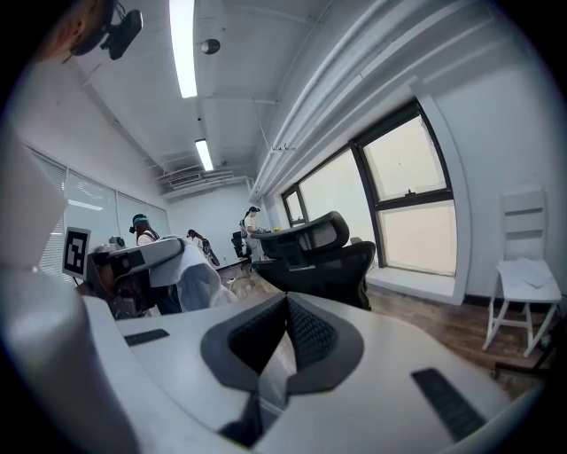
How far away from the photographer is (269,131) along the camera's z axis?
250.9 centimetres

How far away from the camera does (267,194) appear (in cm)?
401.4

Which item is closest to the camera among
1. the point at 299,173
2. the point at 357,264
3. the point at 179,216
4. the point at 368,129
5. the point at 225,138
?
the point at 357,264

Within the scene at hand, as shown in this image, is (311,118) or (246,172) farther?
(246,172)

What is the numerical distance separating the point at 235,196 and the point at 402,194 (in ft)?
14.141

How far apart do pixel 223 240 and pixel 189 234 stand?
3.536ft

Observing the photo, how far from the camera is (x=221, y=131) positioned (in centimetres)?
241.9

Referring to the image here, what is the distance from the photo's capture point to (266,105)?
2062 mm

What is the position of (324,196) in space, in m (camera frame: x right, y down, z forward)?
(0.691, -0.546, 2.306)

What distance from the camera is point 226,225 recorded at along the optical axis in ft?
13.394

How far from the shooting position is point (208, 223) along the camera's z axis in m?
3.905

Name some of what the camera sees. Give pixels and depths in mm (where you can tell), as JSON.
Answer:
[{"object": "chair", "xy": [321, 251], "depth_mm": 436}, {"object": "clothing", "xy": [199, 279]}]

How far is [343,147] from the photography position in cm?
156.4

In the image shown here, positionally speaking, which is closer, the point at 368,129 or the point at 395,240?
the point at 368,129

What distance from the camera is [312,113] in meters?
1.093

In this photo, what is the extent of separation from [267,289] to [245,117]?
3343 mm

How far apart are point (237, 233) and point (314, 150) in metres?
3.358

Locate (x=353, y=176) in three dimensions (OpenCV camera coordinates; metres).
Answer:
(0.915, -0.675, 1.628)
